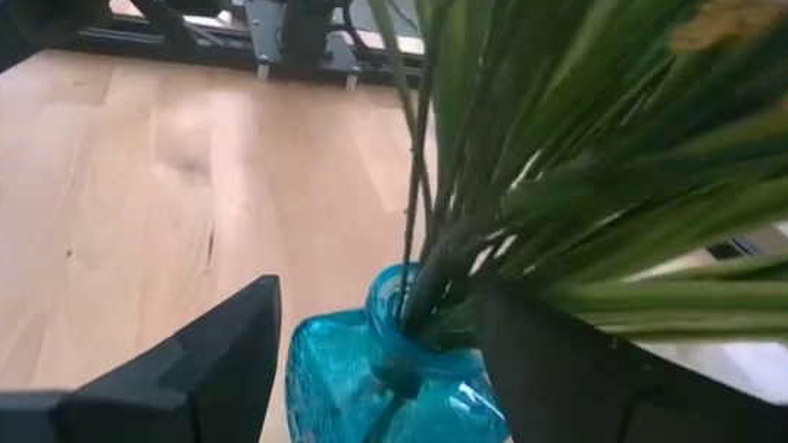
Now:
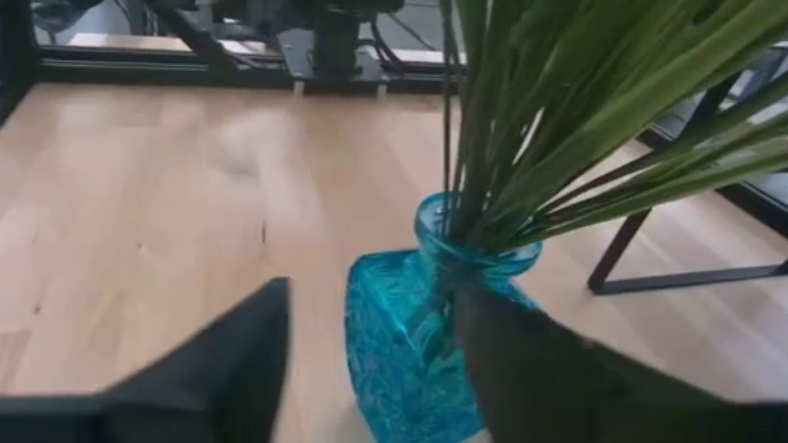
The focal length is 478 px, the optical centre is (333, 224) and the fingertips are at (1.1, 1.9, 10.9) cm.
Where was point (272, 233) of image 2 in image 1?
[220, 247]
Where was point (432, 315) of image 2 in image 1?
[373, 397]
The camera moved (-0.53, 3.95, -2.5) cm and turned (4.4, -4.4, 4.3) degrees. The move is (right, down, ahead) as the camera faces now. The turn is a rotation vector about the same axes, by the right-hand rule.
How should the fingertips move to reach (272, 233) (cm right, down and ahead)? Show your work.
Same point in image 1: (220, 247)
Lens distortion: small
Corrected for the turn = (220, 247) rotated by (-4.4, 4.4, -4.3) degrees = (261, 290)
Parallax in y = 290 - 233 = 57 px
Pixels from centre = 290 - 224 = 66 px
Depth = (focal length * move down - pixels from centre * move ahead) / parallax = (478 * 3.95 - 66 * (-2.5)) / 57 = (1888.1 - (-165)) / 57 = 2053.1 / 57 = 36.0 cm
Right of the camera = (x - centre x) * depth / focal length = (272 - 333) * 36.0 / 478 = -4.6 cm
Down from the camera = (y - centre y) * depth / focal length = (233 - 224) * 36.0 / 478 = 0.7 cm
From the fingertips = (right, down, depth) - fingertips = (-4.6, 0.7, 36.0) - (1.1, 1.9, 10.9) = (-5.7, -1.2, 25.1) cm
Between the fingers? no
